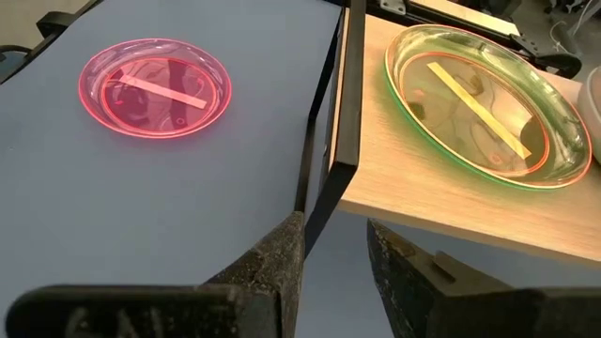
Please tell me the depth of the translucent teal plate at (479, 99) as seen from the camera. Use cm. 23.5 centimeters
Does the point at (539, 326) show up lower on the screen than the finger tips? yes
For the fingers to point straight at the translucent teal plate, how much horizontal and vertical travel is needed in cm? right 12.7 centimeters, then up 2.5 centimeters
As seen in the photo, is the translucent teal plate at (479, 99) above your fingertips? yes
